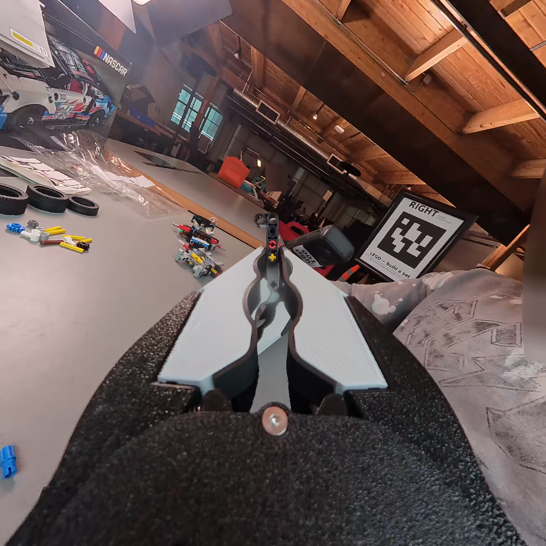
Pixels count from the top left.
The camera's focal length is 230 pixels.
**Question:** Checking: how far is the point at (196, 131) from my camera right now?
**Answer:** 4735 millimeters from the camera.

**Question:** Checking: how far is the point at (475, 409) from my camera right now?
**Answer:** 242 millimeters from the camera.

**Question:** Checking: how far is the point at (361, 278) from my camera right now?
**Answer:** 2087 millimeters from the camera.

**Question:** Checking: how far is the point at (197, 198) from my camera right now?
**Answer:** 796 millimeters from the camera.

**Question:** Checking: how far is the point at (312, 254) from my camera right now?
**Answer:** 281 millimeters from the camera.

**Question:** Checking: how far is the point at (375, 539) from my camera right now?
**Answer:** 37 millimeters from the camera.

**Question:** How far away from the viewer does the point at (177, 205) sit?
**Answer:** 677 millimeters.

